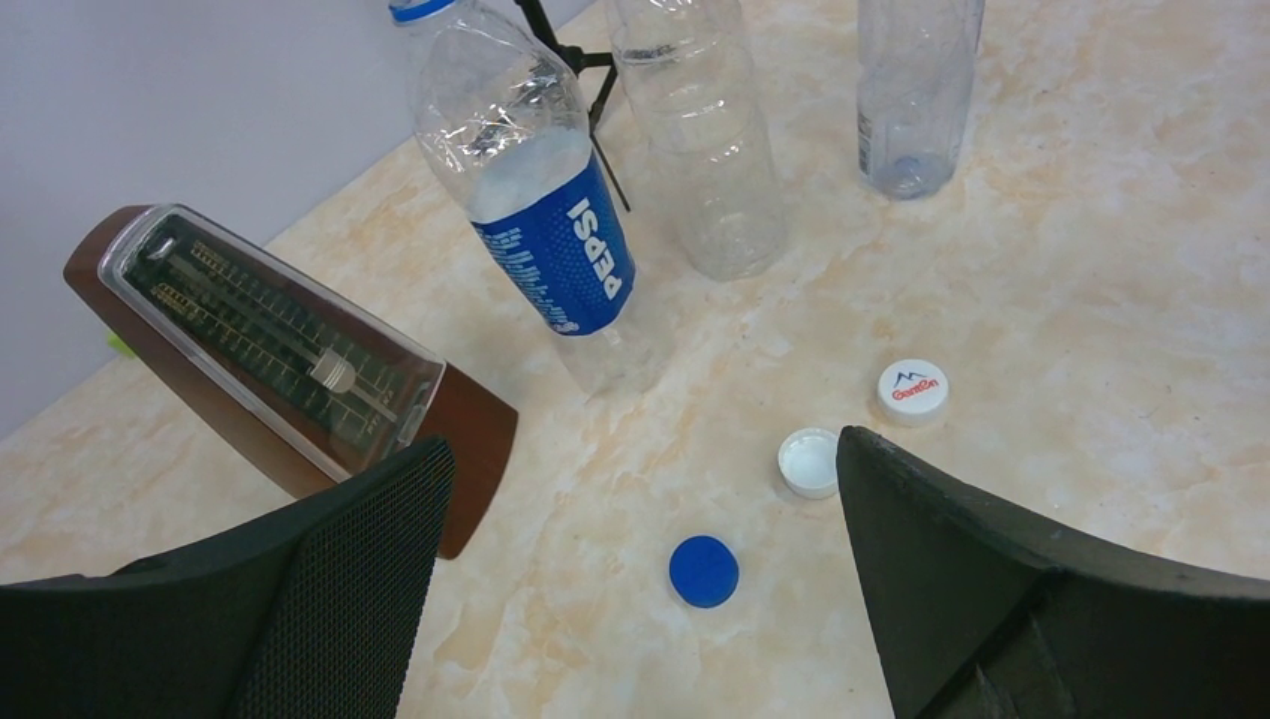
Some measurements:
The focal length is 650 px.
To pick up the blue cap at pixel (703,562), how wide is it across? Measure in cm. 3.1
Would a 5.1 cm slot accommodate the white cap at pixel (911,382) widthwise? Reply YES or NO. YES
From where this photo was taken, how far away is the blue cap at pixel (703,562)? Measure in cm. 29.0
